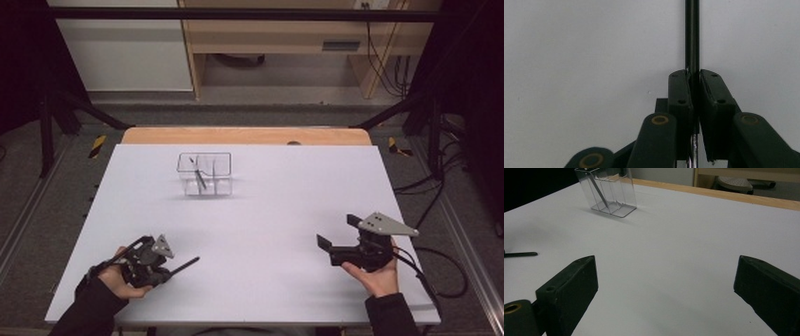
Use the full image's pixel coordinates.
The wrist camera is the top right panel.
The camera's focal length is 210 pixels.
Compute the depth of the slim rod at (x=691, y=14) in camera coordinates. Roughly is fine. Spell it out.
Ten centimetres
how far apart the spot at (x=725, y=165) and the slim rod at (x=691, y=14)
Roughly is fine. Spell it out.
Eight centimetres
How far into the scene is the spot at (x=725, y=165), counting from the camera? Roughly is fine. Spell it out.
Ten centimetres
How distant is the spot at (x=521, y=20) from the spot at (x=624, y=106)? Roughly is fine. Spell it out.
Seven centimetres
How far is the spot at (x=684, y=38) from me, looking through this camera? Roughly is fine. Spell it out.
Eleven centimetres
how far away is the spot at (x=615, y=1) from the spot at (x=684, y=38)
Roughly is fine. Spell it out.
Four centimetres
